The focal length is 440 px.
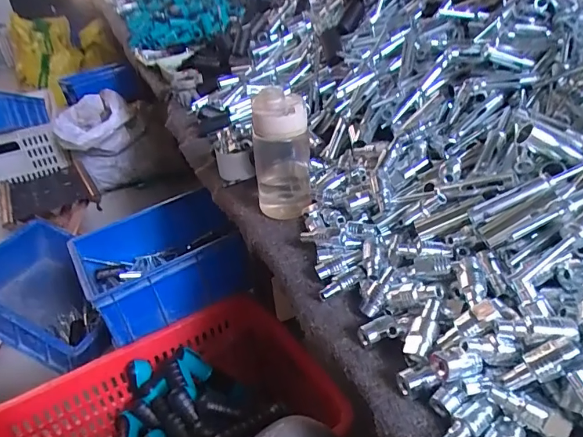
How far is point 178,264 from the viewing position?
2.774 ft

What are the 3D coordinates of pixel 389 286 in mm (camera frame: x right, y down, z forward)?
(92, 64, 415)

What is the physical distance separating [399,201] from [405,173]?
3.7cm

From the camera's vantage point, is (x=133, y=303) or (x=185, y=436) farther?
(x=133, y=303)

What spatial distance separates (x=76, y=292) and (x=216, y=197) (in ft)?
2.893

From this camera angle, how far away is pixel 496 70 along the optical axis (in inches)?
22.46

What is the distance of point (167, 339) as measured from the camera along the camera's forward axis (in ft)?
2.772

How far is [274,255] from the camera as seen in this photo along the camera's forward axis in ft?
1.757

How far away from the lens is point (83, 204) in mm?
1446

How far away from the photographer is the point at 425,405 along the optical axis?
341 millimetres

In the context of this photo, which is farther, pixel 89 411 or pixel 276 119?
pixel 89 411

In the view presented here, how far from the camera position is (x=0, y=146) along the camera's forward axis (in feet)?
6.717

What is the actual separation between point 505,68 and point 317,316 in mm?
406

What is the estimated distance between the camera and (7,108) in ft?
6.359

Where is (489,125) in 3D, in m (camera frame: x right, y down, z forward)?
(0.225, -0.106, 0.500)

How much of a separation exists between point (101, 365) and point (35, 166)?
1.606 m

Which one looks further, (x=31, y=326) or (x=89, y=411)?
(x=31, y=326)

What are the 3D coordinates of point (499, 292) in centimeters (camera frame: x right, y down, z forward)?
(17.4, 6.2, 36.8)

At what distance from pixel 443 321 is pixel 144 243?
0.916m

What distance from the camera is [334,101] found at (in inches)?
27.99

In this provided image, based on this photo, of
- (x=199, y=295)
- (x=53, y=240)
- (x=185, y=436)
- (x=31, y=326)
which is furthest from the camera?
(x=53, y=240)

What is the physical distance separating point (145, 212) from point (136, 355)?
390mm

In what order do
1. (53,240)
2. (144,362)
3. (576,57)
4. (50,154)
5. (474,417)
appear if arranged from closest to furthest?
(474,417)
(576,57)
(144,362)
(53,240)
(50,154)
